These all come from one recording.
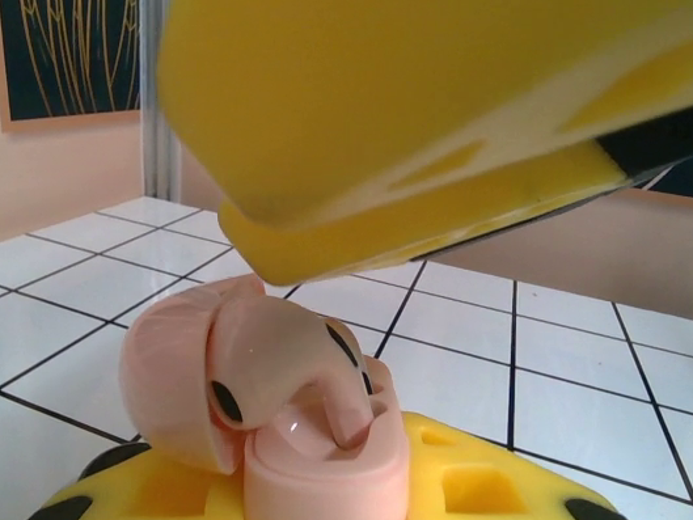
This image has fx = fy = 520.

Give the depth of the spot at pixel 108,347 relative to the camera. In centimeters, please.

Around 36.2 centimeters.

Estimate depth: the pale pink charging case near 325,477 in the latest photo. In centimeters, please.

Around 5.6 centimeters.

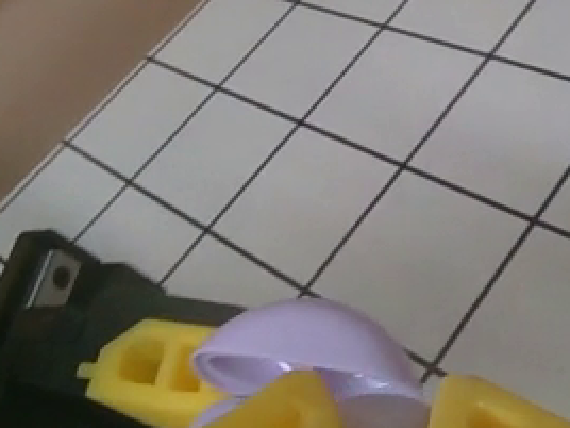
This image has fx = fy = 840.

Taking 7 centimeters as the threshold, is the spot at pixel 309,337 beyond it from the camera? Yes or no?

Yes.

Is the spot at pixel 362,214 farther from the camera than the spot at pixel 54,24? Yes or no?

No.

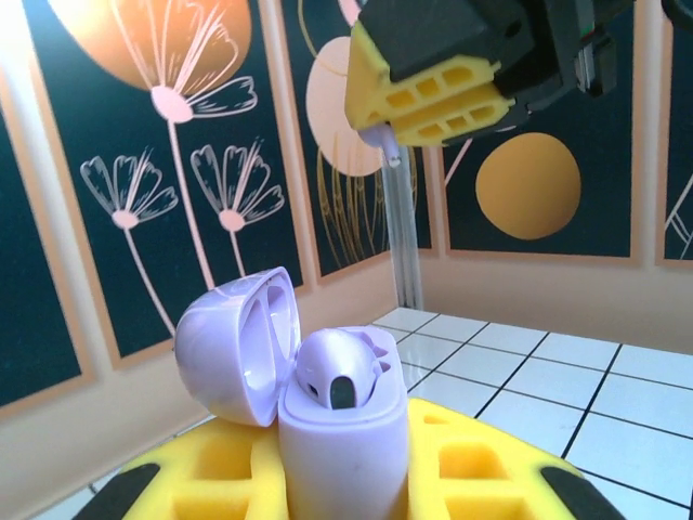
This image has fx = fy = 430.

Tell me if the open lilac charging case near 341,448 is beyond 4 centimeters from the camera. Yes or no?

Yes.

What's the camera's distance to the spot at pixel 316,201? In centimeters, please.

Around 75.0 centimeters.

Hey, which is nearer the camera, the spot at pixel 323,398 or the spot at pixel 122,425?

The spot at pixel 323,398.

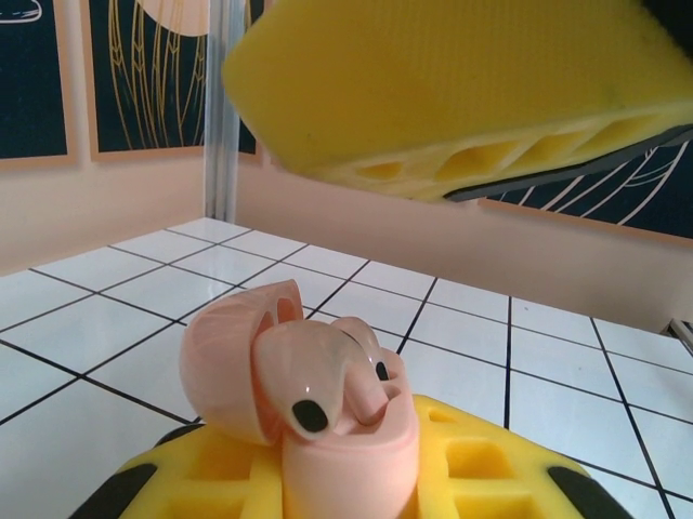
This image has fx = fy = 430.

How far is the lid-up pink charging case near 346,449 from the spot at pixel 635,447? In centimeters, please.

Around 35.9 centimeters.

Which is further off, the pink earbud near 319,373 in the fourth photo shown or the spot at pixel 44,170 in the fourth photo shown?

The spot at pixel 44,170 in the fourth photo shown.

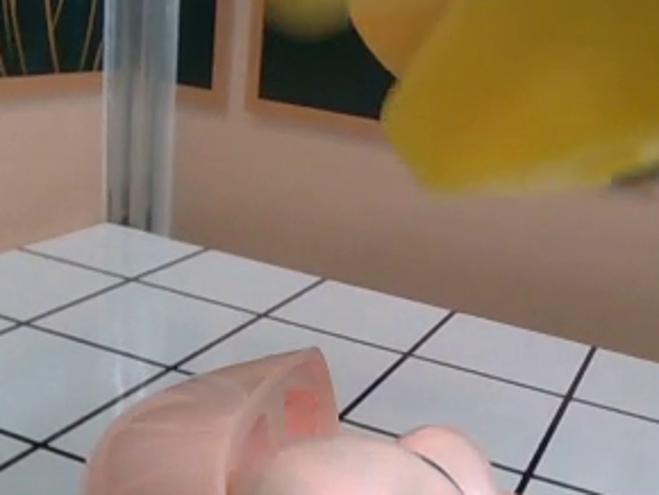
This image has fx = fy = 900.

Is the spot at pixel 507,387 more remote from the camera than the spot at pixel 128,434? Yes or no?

Yes.

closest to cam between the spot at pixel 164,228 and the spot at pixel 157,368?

The spot at pixel 157,368.

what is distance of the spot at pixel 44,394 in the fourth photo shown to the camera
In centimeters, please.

Around 29.2 centimeters.

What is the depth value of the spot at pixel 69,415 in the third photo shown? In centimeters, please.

Around 48.4 centimeters.

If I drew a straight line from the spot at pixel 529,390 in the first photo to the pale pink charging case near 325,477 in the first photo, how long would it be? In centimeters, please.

Around 36.1 centimeters.

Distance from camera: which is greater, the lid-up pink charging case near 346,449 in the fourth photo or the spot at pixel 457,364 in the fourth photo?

The spot at pixel 457,364 in the fourth photo.

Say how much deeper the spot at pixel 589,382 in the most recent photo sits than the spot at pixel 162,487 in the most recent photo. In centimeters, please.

Around 46.9 centimeters.

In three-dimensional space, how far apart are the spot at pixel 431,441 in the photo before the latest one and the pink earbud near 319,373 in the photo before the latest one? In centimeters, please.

Around 2.6 centimeters.

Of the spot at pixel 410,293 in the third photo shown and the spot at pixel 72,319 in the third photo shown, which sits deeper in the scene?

The spot at pixel 410,293 in the third photo shown.

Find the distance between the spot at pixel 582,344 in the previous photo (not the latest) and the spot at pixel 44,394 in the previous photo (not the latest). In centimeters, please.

Around 50.2 centimeters.

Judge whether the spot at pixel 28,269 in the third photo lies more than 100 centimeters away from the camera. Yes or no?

No.

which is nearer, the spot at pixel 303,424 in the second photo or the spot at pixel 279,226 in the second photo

The spot at pixel 303,424 in the second photo.

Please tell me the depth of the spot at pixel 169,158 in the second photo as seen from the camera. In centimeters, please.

Around 64.4 centimeters.

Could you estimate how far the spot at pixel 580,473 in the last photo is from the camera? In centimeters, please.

Around 42.2 centimeters.

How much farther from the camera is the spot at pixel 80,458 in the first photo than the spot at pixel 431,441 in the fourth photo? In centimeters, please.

19.1 centimeters.

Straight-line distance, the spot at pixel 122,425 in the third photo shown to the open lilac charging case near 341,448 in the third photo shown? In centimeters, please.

Around 57.3 centimeters.

